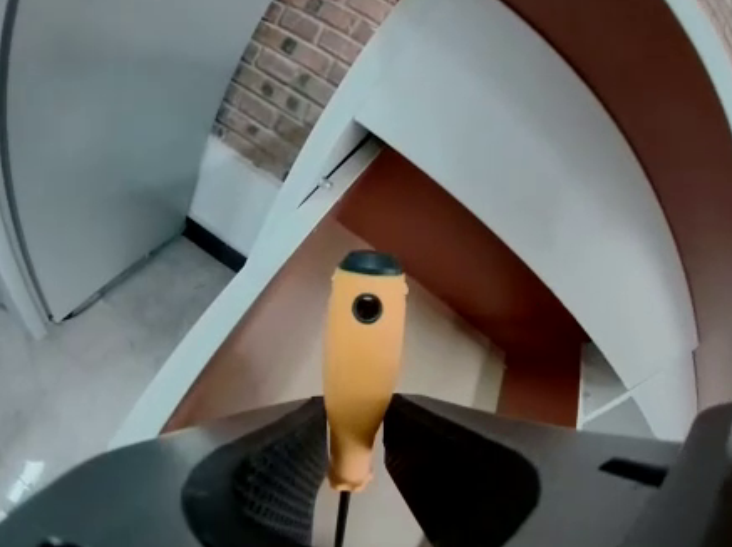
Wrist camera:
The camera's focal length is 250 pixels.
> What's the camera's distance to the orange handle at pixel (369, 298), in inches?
3.5 inches
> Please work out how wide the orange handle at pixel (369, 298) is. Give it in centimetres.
2.8 centimetres
